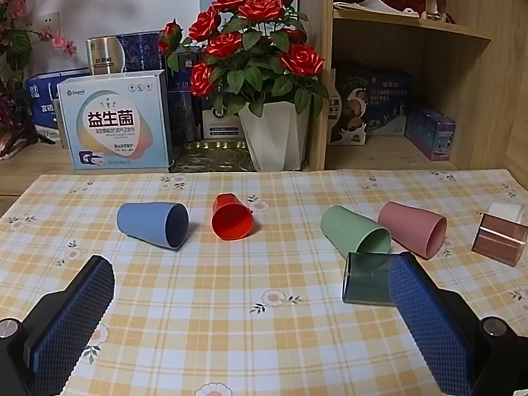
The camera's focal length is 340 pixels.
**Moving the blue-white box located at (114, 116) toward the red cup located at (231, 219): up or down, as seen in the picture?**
Down

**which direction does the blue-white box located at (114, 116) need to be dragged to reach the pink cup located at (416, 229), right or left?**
Right

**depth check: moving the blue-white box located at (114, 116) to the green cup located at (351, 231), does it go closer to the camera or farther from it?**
Closer

